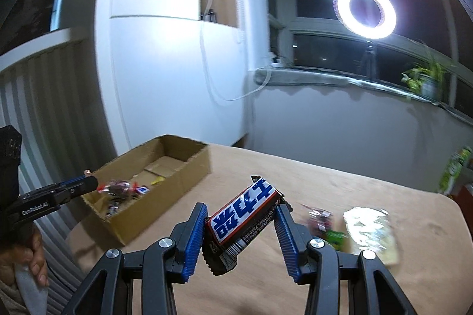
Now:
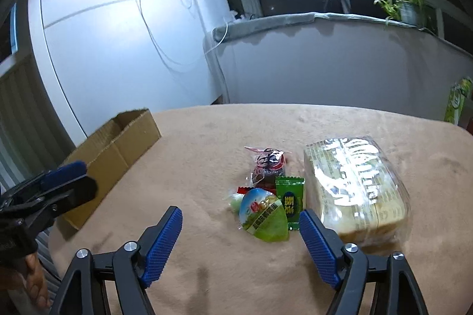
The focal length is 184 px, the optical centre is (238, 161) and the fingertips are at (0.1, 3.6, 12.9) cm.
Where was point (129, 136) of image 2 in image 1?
[191, 167]
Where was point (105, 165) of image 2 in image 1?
[165, 189]
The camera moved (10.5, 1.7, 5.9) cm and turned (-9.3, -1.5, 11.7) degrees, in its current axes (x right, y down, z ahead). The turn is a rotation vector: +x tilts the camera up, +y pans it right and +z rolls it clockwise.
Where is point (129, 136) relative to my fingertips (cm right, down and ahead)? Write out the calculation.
Match in image 1: (191, 167)
Lens distortion: too large to triangulate
Depth by eye ≈ 27.2 cm
Right of the camera ≈ -18.7 cm
Down from the camera ≈ -4.3 cm
From the fingertips = (right, down, depth) - fingertips = (-18.7, -4.3, 27.2) - (0.1, 3.6, 12.9) = (-18.8, -7.9, 14.3) cm
Between the fingers? no
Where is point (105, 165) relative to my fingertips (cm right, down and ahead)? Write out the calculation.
Match in image 1: (165, 189)
Lens distortion: too large to triangulate
Depth by eye ≈ 23.5 cm
Right of the camera ≈ -21.1 cm
Down from the camera ≈ 0.7 cm
From the fingertips = (right, down, depth) - fingertips = (-21.1, 0.7, 23.5) - (0.1, 3.6, 12.9) = (-21.2, -2.9, 10.6) cm
Between the fingers? no
